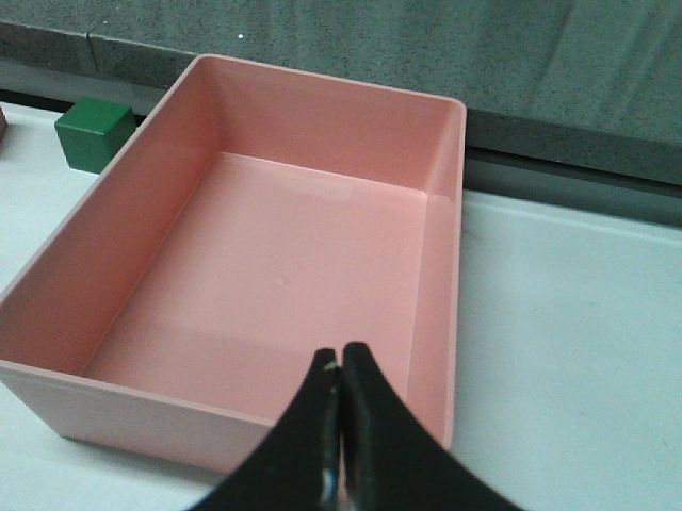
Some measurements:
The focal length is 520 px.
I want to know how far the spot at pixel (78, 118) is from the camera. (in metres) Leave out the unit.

0.471

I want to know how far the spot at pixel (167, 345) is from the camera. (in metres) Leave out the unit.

0.375

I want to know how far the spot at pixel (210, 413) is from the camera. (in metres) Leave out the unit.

0.247

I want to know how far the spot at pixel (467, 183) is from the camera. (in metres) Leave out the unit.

0.539

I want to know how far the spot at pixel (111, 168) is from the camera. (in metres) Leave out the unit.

0.352

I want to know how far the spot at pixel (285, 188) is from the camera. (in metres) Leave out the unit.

0.505

